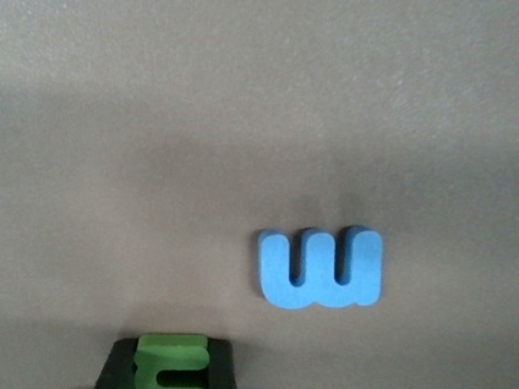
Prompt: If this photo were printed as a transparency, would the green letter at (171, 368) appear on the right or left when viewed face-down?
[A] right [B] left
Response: A

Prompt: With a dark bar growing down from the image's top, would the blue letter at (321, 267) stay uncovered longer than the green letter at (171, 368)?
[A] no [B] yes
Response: A

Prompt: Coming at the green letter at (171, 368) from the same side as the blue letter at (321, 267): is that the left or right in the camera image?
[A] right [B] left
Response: A

